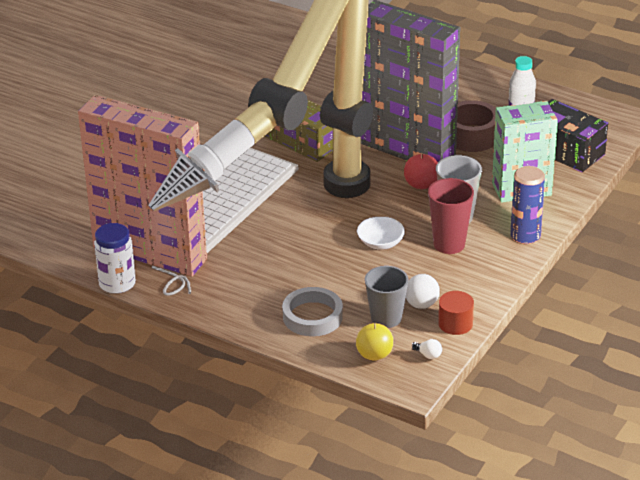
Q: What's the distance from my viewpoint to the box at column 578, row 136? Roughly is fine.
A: 3.4m.
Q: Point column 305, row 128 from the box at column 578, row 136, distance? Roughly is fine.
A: 0.5m.
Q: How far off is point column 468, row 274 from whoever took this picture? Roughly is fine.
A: 3.2m.
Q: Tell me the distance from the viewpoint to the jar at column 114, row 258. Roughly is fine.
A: 3.1m.
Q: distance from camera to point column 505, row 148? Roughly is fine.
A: 3.3m.
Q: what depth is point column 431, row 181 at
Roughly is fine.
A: 3.3m.
